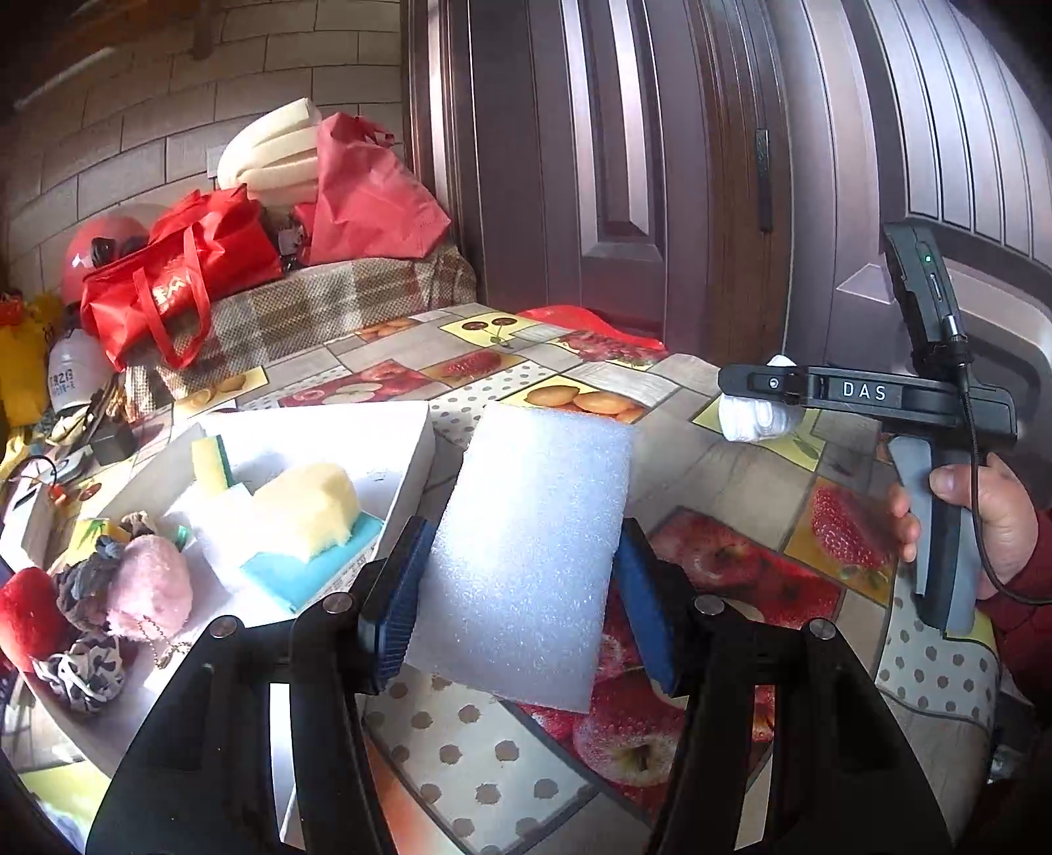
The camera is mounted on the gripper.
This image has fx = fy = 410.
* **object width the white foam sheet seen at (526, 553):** 4.8 centimeters
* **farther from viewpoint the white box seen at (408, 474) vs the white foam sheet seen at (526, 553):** The white box
